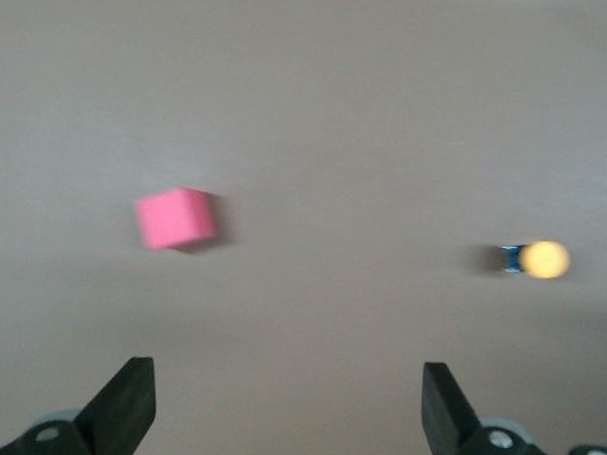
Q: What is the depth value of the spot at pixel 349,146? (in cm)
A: It's about 55.1 cm away.
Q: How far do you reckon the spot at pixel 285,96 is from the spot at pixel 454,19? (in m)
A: Close to 0.224 m.
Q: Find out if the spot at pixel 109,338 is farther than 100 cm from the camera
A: no
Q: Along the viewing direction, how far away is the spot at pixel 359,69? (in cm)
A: Looks like 54.9 cm.
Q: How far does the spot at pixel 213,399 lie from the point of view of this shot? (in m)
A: 0.578 m.
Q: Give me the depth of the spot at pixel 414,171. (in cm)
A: Maybe 54.1 cm.
